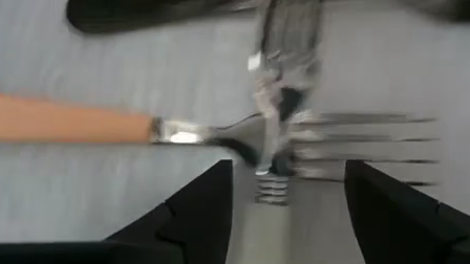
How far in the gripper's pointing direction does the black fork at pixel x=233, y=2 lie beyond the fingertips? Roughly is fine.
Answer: Approx. 0.05 meters.
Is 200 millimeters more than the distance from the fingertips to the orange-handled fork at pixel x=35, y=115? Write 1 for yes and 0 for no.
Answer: 1
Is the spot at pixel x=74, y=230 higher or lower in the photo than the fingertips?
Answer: Lower.
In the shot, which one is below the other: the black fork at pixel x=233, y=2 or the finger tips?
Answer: The finger tips.
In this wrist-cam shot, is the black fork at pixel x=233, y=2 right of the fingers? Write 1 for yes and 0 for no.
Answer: 0
